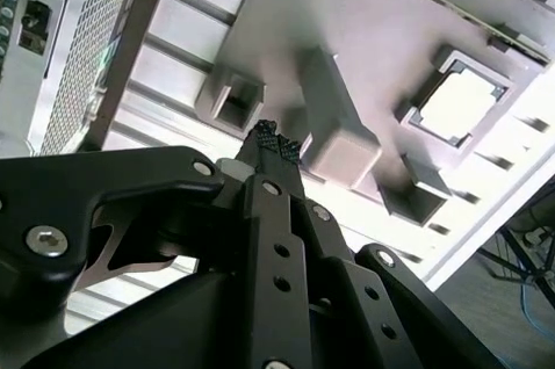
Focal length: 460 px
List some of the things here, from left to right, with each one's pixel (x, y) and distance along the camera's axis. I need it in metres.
- gray plastic block: [229, 100], 0.349 m
- gray plastic block: [340, 149], 0.222 m
- gray plastic block: [418, 203], 0.381 m
- gray plastic block: [448, 56], 0.321 m
- gray plastic block: [517, 55], 0.307 m

